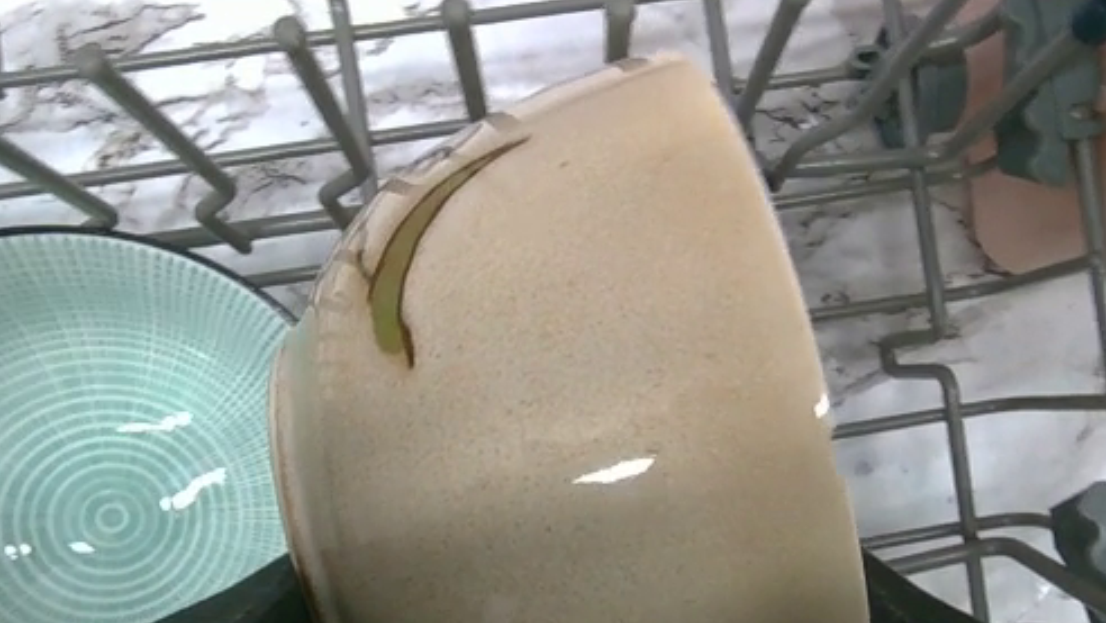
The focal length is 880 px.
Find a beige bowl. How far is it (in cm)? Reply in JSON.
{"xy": [567, 509], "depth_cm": 9.6}
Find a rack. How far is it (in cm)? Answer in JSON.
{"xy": [902, 77], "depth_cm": 21.1}
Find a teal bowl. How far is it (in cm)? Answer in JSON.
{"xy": [88, 489], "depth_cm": 19.6}
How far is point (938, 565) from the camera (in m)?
0.258
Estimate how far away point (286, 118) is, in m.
0.246
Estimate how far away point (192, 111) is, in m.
0.244
